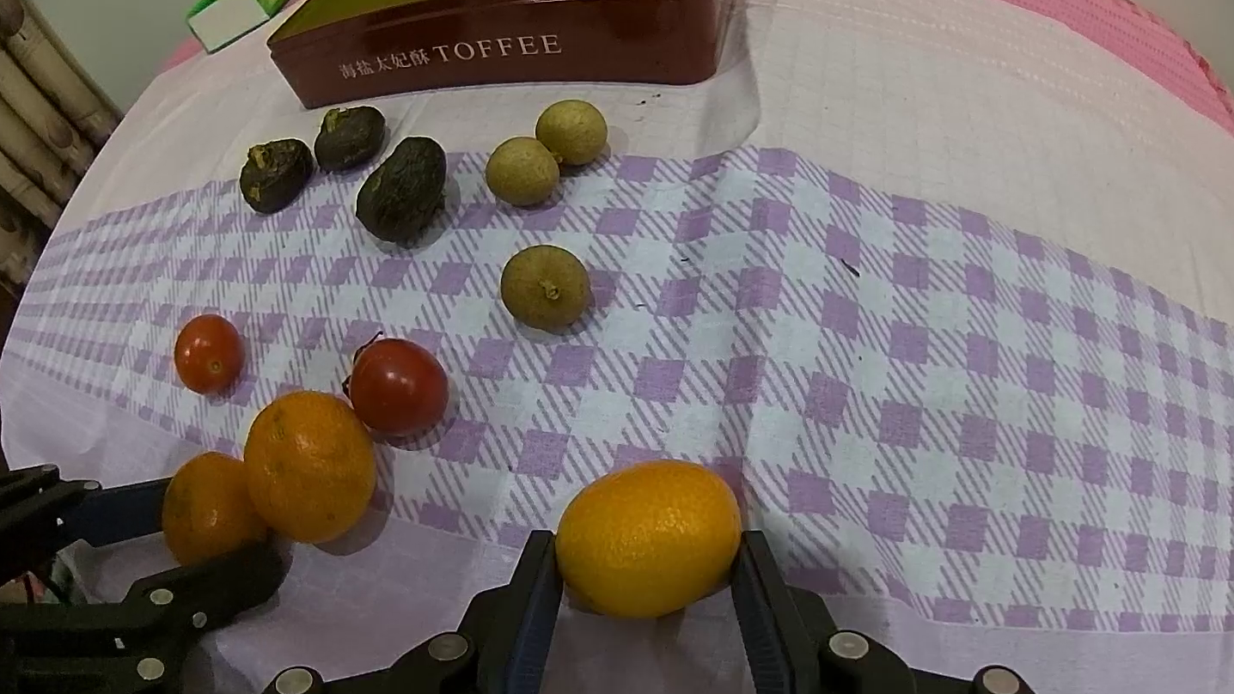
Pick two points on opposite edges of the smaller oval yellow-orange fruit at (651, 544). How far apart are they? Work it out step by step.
True size ≈ 3.2 cm
Edge pixels: (625, 468), (674, 612)
Size in pixels = √((674 - 625)² + (612 - 468)²) = 152 px
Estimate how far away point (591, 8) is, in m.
0.15
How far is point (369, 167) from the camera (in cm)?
18.9
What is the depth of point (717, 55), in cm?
18.1
